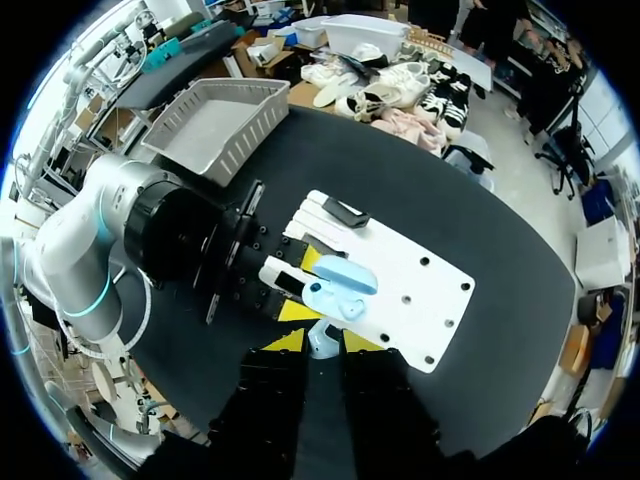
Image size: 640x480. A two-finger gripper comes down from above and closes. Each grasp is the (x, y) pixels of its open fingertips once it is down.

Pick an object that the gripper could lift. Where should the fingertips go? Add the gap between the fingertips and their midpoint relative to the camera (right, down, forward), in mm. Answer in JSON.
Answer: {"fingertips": [[338, 230], [352, 206]], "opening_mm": 42, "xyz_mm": [30, -48, 299]}

